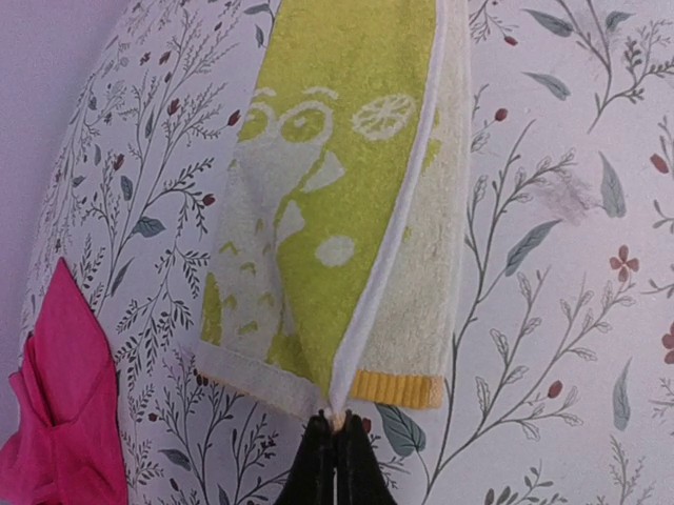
Verify: the spot at pixel [47, 266] has smaller depth from the camera than the spot at pixel [501, 193]. Nope.
Verify: the spot at pixel [311, 448] has smaller depth from the camera than the spot at pixel [317, 336]. Yep.
Verify: the spot at pixel [500, 452] has smaller depth from the camera than the spot at pixel [266, 110]. Yep.
For this image, determine the depth of the spot at pixel [609, 188]. [inches] Answer in a sentence. I'd estimate 5.1 inches.
